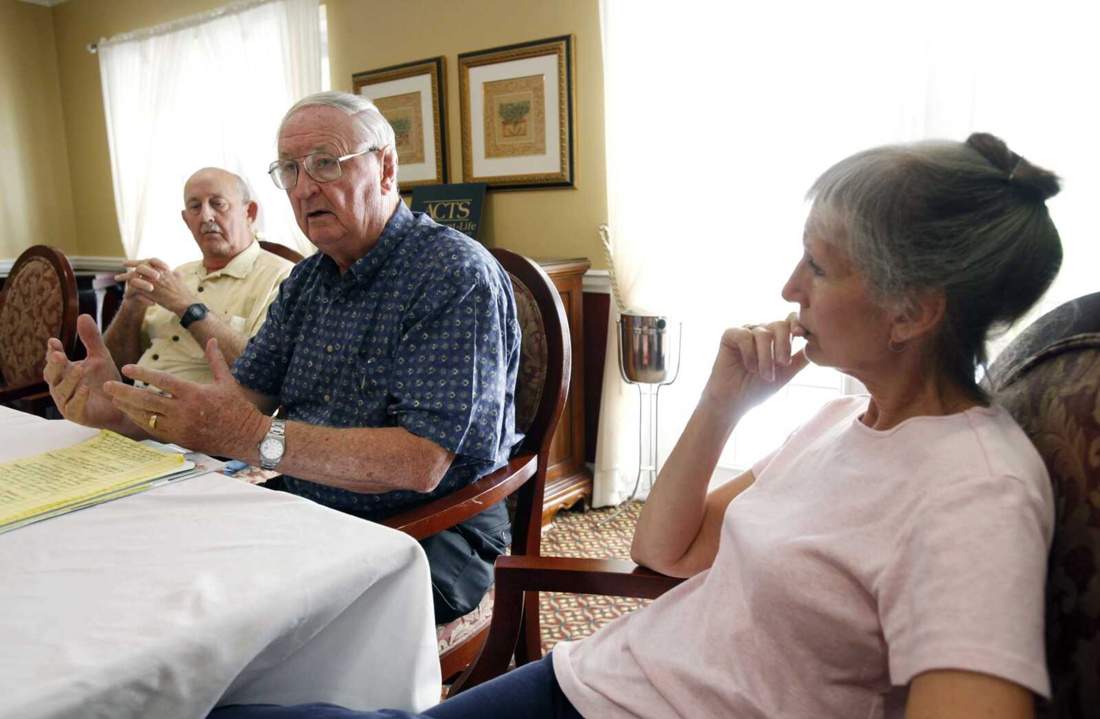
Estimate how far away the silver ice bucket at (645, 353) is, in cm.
284.6
